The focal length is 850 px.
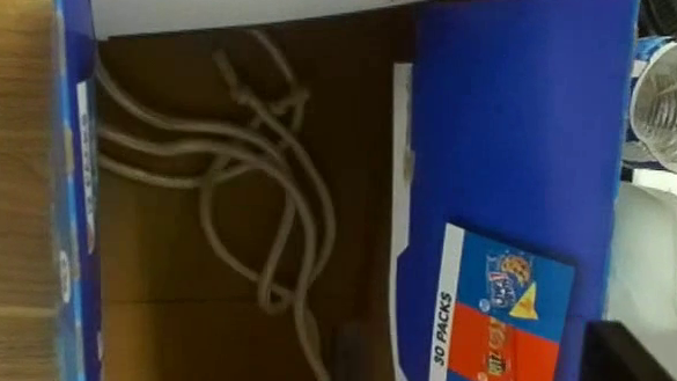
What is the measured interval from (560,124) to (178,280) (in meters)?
0.25

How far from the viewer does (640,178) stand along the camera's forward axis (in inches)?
20.25

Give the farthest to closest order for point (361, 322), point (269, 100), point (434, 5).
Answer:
1. point (361, 322)
2. point (269, 100)
3. point (434, 5)

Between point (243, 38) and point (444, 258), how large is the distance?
0.643ft

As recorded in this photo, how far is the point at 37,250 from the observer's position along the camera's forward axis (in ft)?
1.42

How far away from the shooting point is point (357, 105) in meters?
0.47

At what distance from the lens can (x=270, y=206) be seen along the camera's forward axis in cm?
46.3

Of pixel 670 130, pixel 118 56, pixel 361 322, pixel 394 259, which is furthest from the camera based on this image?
pixel 361 322

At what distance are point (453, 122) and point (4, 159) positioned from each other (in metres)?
0.24

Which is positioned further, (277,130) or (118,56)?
(277,130)

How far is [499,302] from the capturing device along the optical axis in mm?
287

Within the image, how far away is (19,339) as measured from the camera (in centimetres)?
43.6

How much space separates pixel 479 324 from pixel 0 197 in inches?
10.13

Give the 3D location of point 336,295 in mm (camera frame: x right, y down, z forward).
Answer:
(-1, 60, 482)

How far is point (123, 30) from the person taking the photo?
25.9 centimetres

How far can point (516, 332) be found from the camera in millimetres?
283

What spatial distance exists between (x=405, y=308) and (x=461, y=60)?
0.10 m

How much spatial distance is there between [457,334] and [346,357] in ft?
0.52

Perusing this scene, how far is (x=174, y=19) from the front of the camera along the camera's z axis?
0.26 meters

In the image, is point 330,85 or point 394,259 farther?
point 330,85

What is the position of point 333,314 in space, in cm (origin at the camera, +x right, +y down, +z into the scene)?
(-0.3, 7.1, 48.3)

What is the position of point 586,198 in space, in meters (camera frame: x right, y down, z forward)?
(0.075, 0.003, 0.258)
